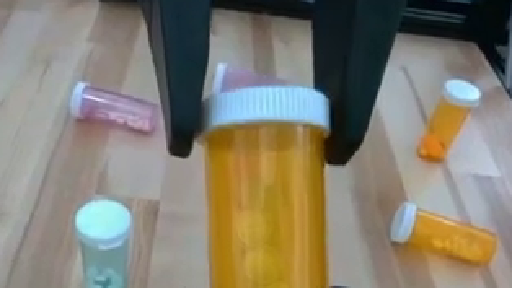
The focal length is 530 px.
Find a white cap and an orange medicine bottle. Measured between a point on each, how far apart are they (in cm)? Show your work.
White cap: pixel (101, 217), depth ≈ 25.4 cm
Orange medicine bottle: pixel (264, 135), depth ≈ 9.2 cm
Gap in the image plane ≈ 6.5 cm
Depth gap = 25.4 − 9.2 = 16.2 cm
Distance = √(gap in the image plane² + depth gap²) = √(6.5² + 16.2²) = 17.5 cm
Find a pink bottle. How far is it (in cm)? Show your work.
Location: (98, 104)
Edge pixels: (70, 97), (154, 118)
Size in pixels = √((154 − 70)² + (118 − 97)²) = 87 px
Physical size ≈ 6.3 cm
Depth = focal length × physical size / size in pixels = 530 × 6.3 / 87 = 38.4 cm
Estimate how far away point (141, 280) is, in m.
0.307
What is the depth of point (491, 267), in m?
0.349
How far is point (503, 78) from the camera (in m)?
0.531
